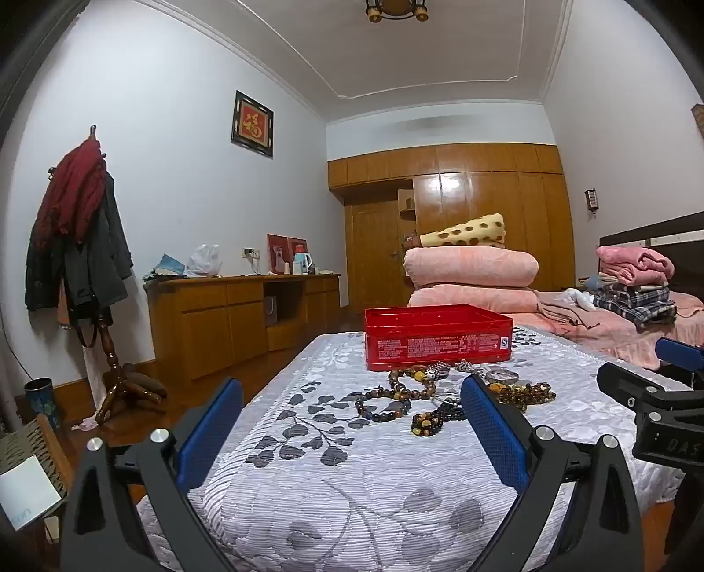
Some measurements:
How far from the camera would you say the spot at column 320, row 71 is? Round it.

2.5 m.

How far apart, point to point, are the spot at column 203, row 286 and the spot at column 496, row 450? Round it.

About 1.7 m.

The spot at column 496, row 450 further away than the spot at column 357, row 166?

No

What distance separates the spot at column 389, row 83 from the spot at column 320, row 71? Round it.

My estimate is 1.0 m.

